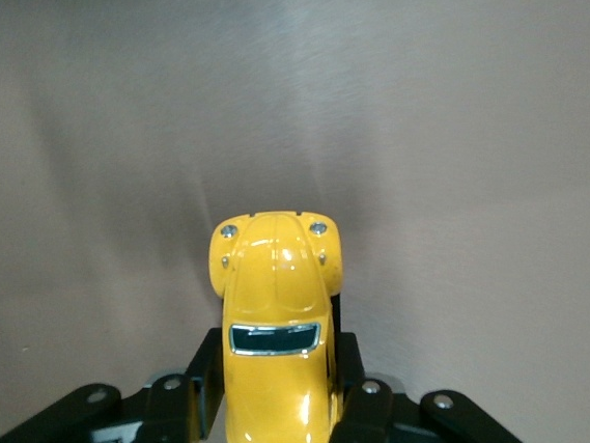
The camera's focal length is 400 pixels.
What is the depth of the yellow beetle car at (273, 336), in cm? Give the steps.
Real size: about 3.8 cm
Edges: (222, 336), (333, 336)
Size in the image = 333 - 222 = 111 px
Distance from the camera = focal length * real size / size in the image = 400 * 3.8 / 111 = 13.7 cm
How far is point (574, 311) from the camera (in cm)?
18.6
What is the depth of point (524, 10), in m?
0.166
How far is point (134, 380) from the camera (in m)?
0.187
